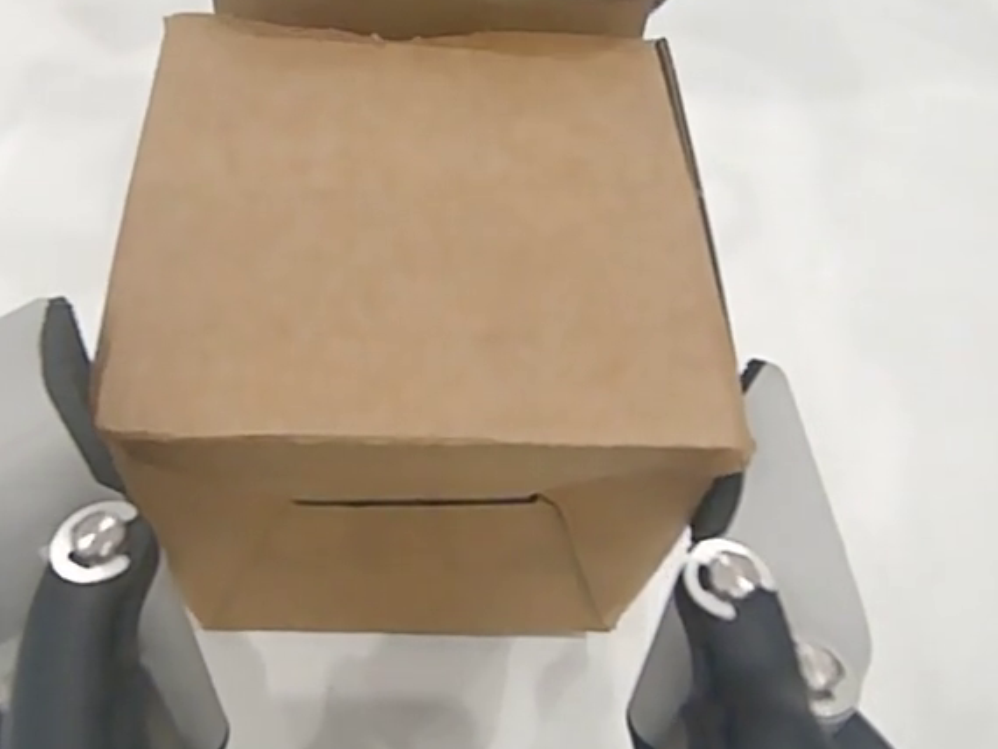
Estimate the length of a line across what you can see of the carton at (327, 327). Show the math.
Real span ≈ 7.7 cm
Edges: (104, 316), (732, 348)
Span in pixels = sqrt((732 - 104)^2 + (348 - 316)^2) = 629 px
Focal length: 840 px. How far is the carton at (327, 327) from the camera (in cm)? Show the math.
Distance = focal length * real span / span in pixels = 840 * 7.7 / 629 = 10.3 cm
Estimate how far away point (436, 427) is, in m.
0.095
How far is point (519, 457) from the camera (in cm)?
9.7
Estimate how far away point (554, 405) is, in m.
0.097
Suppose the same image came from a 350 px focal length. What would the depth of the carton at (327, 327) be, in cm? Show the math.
Distance = focal length * real span / span in pixels = 350 * 7.7 / 629 = 4.3 cm
